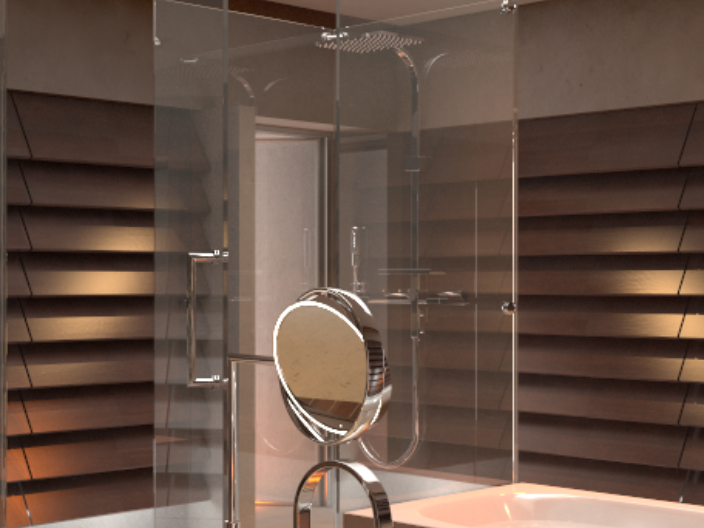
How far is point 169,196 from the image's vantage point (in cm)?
458

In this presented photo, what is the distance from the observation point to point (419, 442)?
444 cm

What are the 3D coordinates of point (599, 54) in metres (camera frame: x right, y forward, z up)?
(1.15, 6.48, 0.98)

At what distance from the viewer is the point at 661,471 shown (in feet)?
20.5

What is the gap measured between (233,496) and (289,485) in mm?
3516

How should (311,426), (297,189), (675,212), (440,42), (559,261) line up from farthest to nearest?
1. (559,261)
2. (675,212)
3. (297,189)
4. (440,42)
5. (311,426)

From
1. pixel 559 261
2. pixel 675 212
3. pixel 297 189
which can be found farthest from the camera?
pixel 559 261

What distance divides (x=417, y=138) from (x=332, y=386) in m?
2.91

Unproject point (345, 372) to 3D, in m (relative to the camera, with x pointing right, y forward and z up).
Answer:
(-0.01, 1.58, -0.13)

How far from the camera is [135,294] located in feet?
19.6

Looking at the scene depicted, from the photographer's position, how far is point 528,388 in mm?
6711

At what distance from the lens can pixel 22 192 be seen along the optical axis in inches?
220

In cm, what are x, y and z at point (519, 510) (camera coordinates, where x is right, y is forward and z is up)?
(55, 455, -81)

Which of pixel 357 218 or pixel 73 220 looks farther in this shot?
pixel 73 220

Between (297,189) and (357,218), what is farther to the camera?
(297,189)

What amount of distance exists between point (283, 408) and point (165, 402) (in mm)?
719

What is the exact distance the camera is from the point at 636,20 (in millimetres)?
6344

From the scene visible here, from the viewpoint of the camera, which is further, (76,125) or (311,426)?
(76,125)

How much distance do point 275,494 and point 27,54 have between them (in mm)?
2105

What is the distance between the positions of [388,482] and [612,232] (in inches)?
97.4

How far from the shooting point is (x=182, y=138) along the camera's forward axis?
4409 millimetres

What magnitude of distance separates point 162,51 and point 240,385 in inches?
49.7

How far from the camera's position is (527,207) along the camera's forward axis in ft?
21.9
